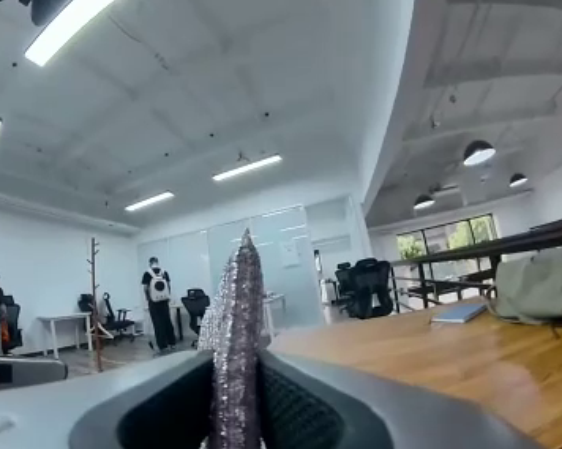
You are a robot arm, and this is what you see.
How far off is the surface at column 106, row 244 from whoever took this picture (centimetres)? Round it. 466
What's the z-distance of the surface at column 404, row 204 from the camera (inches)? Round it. 250
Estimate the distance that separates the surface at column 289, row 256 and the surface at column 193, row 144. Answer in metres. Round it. 2.88
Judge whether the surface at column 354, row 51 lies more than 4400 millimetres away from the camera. no
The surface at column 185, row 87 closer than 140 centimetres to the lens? no
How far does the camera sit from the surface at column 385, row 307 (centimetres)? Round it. 276
